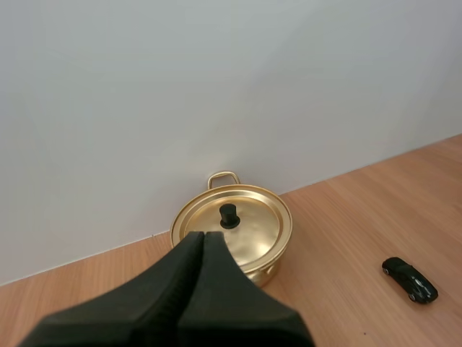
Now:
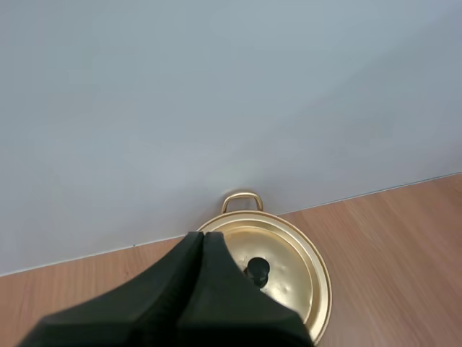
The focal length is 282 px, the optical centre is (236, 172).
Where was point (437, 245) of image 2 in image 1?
[419, 197]
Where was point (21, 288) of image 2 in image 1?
[71, 272]
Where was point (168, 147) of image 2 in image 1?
[154, 135]
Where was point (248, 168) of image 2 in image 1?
[220, 150]
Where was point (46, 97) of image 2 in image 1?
[74, 105]
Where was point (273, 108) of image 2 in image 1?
[217, 96]
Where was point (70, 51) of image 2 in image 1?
[83, 75]
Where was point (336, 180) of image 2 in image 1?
[306, 158]
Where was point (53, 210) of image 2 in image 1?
[87, 197]
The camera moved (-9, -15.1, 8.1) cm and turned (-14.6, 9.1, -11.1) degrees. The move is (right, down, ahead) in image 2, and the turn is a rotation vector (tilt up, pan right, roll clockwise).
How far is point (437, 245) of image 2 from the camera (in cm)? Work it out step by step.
Same point in image 1: (419, 197)
Lens distortion: small
Without the rotation = (419, 197) rotated by (14.6, -9.1, 11.1) degrees = (360, 154)
Parallax in y = 154 - 245 = -91 px
Pixels from centre = 154 - 172 = -18 px
Depth = (focal length · move down - pixels from centre · move ahead) / parallax = (282 · (-15.1) - (-18) · 8.1) / (-91) = (-4258.2 - (-145.8)) / (-91) = -4112.4 / (-91) = 45.2 cm
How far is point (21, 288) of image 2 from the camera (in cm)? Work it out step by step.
Same point in image 1: (71, 272)
Lens distortion: small
Without the rotation = (71, 272) rotated by (14.6, -9.1, 11.1) degrees = (3, 164)
Parallax in y = 164 - 288 = -124 px
Pixels from centre = 164 - 172 = -8 px
Depth = (focal length · move down - pixels from centre · move ahead) / parallax = (282 · (-15.1) - (-8) · 8.1) / (-124) = (-4258.2 - (-64.8)) / (-124) = -4193.4 / (-124) = 33.8 cm
